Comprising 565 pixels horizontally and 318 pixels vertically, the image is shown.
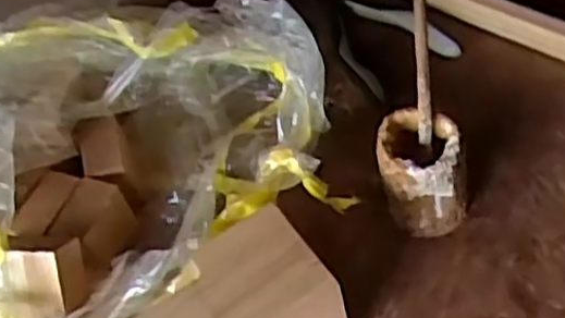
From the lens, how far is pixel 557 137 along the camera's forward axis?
66.3cm

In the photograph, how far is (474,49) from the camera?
0.718 metres

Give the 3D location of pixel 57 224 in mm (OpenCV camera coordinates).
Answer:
(-171, 51, 632)

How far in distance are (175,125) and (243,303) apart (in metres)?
0.239

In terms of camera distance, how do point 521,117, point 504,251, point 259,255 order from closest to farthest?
point 259,255
point 504,251
point 521,117

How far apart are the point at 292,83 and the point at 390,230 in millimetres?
152

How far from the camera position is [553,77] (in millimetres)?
694

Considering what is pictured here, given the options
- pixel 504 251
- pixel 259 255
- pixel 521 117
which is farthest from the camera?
pixel 521 117

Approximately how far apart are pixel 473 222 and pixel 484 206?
20mm

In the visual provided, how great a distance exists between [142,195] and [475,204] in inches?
11.24

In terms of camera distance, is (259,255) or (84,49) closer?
(259,255)

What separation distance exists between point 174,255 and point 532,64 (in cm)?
36.8

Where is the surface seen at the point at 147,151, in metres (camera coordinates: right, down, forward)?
(-0.116, -0.006, 0.706)

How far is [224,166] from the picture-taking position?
68.2cm

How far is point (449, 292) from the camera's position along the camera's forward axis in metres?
0.604

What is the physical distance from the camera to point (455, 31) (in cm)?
73.0

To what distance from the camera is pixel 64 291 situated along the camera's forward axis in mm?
602

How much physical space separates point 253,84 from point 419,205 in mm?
211

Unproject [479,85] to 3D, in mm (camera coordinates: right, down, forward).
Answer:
(181, -68, 705)

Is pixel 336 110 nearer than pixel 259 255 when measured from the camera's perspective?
No

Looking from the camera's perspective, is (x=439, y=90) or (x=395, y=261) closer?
(x=395, y=261)

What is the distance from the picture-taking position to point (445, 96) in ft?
2.296

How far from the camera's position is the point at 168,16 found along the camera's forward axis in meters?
0.677
